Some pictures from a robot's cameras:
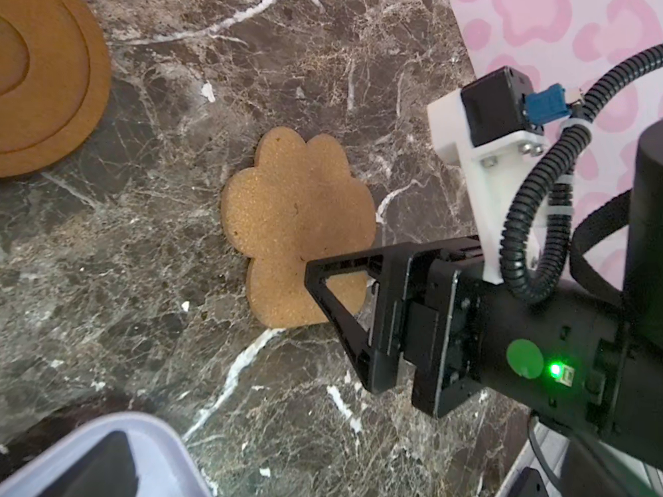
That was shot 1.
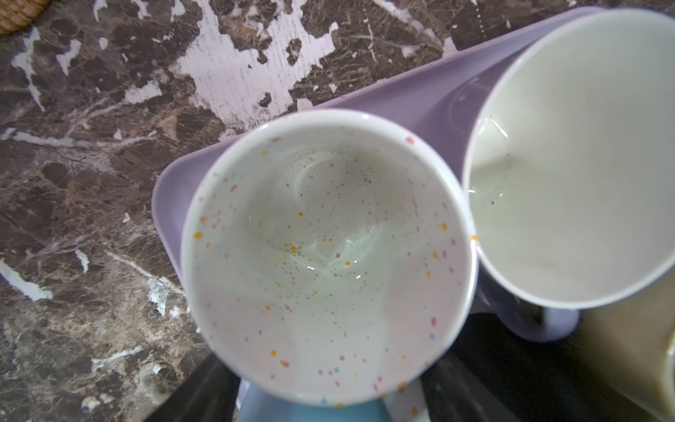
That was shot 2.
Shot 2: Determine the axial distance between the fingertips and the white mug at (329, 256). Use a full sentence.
Only counting the approach direction, the white mug at (329, 256) is forward of the fingertip plane by 6.0 cm.
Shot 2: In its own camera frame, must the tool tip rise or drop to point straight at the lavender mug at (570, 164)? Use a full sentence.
For pointing at the lavender mug at (570, 164), the required shift in the wrist image is up.
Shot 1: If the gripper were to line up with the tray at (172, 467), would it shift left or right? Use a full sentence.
Aligning the TCP with the tray at (172, 467) requires a shift to the left.
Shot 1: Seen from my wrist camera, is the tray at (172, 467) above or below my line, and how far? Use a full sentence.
For the arm to point straight at the tray at (172, 467), its up/down shift in the gripper's own frame is 12.0 cm down.
